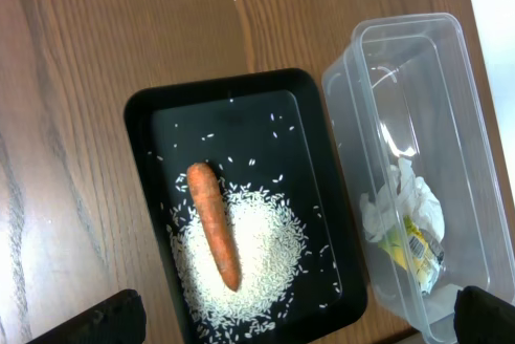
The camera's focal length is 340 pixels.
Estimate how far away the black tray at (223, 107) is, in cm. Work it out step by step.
Actual size: about 19.5 cm
Opposite edges: (158, 239), (343, 190)
Size in the image = sqrt((343 - 158)^2 + (239 - 190)^2) = 191 px
Depth = focal length * actual size / size in the image = 340 * 19.5 / 191 = 34.7 cm
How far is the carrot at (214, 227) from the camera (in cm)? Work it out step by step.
Actual size: about 12.7 cm
Opposite edges: (197, 164), (232, 289)
Size in the image = sqrt((232 - 197)^2 + (289 - 164)^2) = 130 px
Depth = focal length * actual size / size in the image = 340 * 12.7 / 130 = 33.2 cm
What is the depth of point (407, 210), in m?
0.373
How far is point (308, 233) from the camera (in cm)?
38.3
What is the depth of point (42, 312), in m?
0.298
